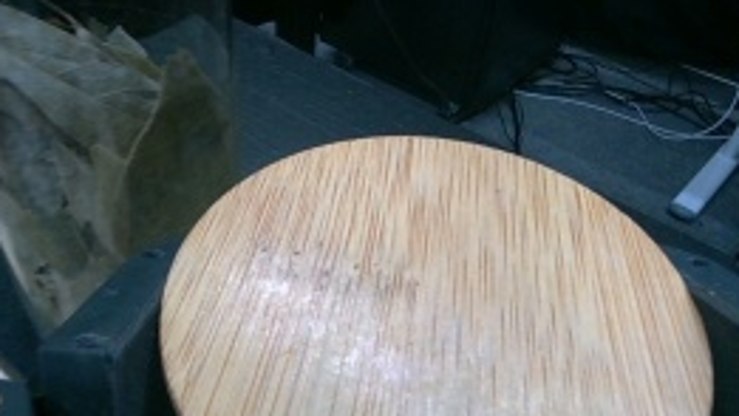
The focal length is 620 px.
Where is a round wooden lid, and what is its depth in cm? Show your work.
Position in the image: (431, 335)
Opposite edges: (162, 353), (709, 353)
Apparent size = 709 - 162 = 547 px
Real size ≈ 6.4 cm
Depth = focal length * real size / apparent size = 620 * 6.4 / 547 = 7.3 cm
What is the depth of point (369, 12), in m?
1.733
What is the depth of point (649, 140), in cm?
188.1
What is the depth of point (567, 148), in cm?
181.0
